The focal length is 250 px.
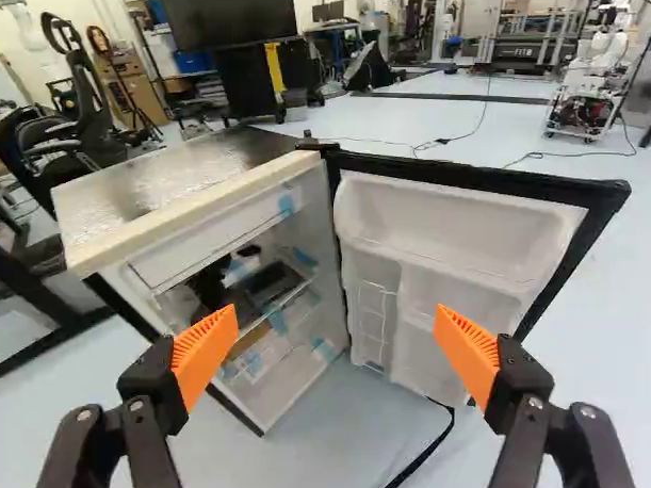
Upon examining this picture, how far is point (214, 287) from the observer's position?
2.606 ft

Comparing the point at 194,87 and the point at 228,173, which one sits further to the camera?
the point at 194,87

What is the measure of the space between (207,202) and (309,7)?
733.0cm

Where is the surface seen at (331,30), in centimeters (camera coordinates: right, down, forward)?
(14.9, -461.1, 562.3)

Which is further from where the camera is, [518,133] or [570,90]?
[518,133]

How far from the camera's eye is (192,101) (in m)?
4.109

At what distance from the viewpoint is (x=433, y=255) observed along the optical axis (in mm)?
493

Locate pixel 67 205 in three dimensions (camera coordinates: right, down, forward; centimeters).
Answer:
(-46.2, -6.9, 46.8)

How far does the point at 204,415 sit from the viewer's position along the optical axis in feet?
2.893

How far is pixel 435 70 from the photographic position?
5.827m

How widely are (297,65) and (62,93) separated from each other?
9.495 feet

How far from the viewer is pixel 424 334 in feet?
2.017

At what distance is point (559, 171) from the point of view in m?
1.943

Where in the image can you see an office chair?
(77, 115)

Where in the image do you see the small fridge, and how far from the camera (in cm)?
[289, 380], 89.1 cm

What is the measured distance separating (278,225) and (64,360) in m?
1.190

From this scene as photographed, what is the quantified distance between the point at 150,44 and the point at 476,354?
4900 millimetres

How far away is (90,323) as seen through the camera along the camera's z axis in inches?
48.99

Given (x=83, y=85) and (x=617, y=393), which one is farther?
(x=83, y=85)
